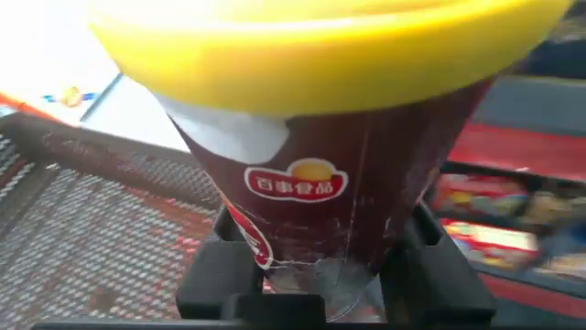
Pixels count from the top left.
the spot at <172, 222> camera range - 15.1 inches
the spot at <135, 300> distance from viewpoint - 13.4 inches
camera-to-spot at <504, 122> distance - 10.6 inches
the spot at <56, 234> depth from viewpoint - 15.2 inches
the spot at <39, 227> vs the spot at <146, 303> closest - The spot at <146, 303>
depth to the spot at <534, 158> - 10.6 inches
